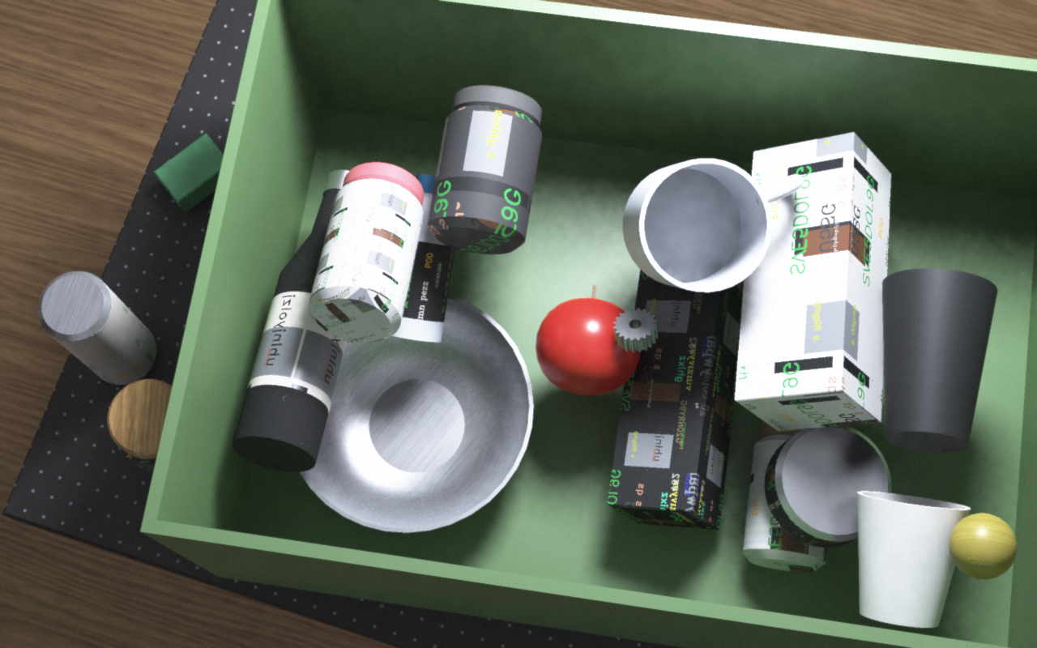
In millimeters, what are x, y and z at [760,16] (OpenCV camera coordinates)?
(309, -393, 2014)

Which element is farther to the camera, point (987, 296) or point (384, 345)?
point (384, 345)

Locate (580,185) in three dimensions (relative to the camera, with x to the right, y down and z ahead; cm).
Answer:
(5.0, -11.2, 127.8)

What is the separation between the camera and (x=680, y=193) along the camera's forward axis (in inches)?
45.17

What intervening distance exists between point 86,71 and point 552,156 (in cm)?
96.7

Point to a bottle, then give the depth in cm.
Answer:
[292, 364], 110.8 cm

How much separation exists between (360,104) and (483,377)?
0.824 feet

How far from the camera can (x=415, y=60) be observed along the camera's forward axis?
3.900ft

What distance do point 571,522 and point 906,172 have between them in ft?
1.26

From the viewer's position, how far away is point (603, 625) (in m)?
1.11

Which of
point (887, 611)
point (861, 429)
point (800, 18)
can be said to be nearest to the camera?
point (887, 611)

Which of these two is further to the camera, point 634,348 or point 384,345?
point 384,345

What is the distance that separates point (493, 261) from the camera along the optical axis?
1263 mm

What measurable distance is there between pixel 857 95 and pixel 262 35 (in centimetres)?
42.3

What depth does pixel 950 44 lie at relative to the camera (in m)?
1.99

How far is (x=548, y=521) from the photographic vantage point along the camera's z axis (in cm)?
120.2

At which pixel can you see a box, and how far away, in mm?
(679,409), 1143 mm

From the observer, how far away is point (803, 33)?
1.07 m

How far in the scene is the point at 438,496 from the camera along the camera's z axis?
3.930 feet
